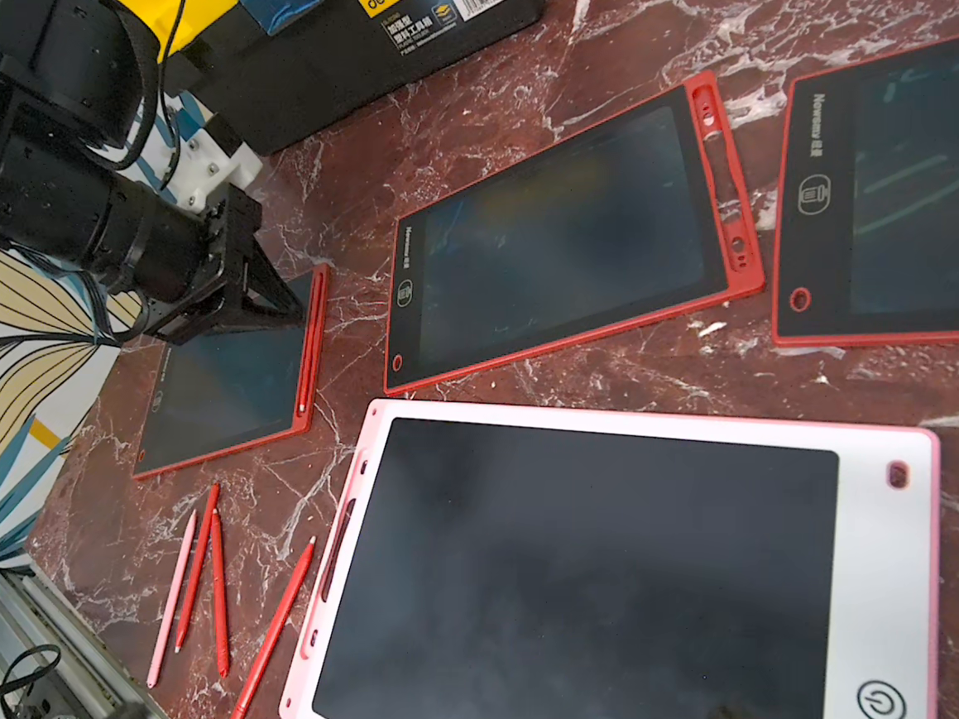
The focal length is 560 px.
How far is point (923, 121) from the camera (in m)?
0.248
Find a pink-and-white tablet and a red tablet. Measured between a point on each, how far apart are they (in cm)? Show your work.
Pink-and-white tablet: at (583, 573), depth: about 25.9 cm
Red tablet: at (595, 239), depth: about 32.4 cm
Gap across the image: about 16.5 cm
Depth gap = 32.4 - 25.9 = 6.5 cm
Total distance = sqrt(gap across the image^2 + depth gap^2) = sqrt(16.5^2 + 6.5^2) = 17.7 cm
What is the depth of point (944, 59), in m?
0.253
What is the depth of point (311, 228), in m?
0.507
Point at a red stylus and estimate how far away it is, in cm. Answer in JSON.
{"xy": [280, 618], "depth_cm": 35.3}
